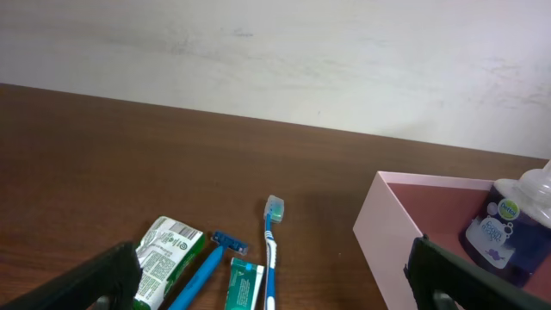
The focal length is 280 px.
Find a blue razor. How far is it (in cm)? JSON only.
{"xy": [226, 241], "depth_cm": 30.0}
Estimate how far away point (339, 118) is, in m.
0.636
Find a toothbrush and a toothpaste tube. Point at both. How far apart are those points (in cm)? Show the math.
Toothbrush: pixel (274, 209), depth ≈ 35.3 cm
Toothpaste tube: pixel (247, 272), depth ≈ 27.1 cm
Offset in the image plane ≈ 5.2 cm
Depth offset = 35.3 − 27.1 = 8.2 cm
Distance = √(offset in the image plane² + depth offset²) = √(5.2² + 8.2²) = 9.7 cm
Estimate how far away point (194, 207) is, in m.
0.352
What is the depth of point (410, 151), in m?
0.614
